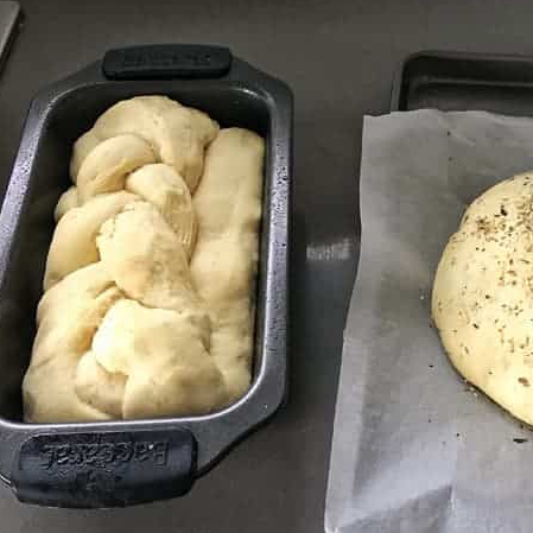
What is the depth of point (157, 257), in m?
0.659
